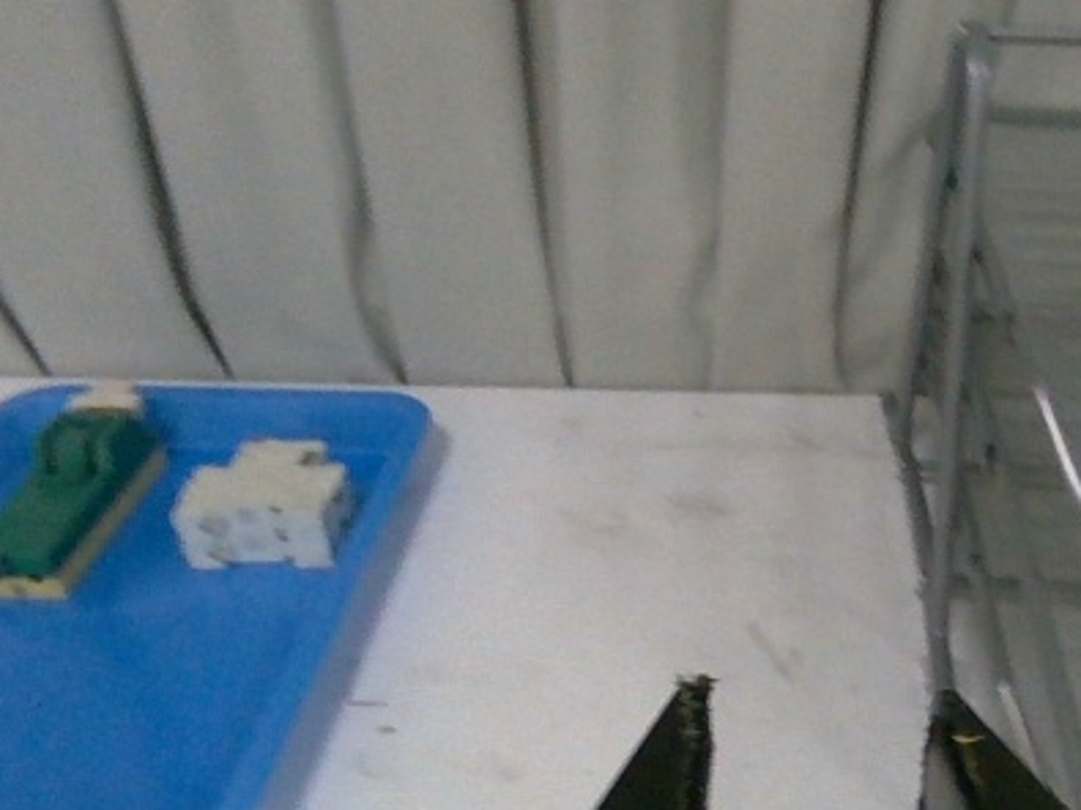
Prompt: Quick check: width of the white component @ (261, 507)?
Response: 85 millimetres.

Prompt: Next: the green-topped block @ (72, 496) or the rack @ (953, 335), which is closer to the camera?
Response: The rack.

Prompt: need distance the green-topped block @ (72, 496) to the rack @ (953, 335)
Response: 456 millimetres.

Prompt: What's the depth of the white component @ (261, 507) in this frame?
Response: 548 millimetres.

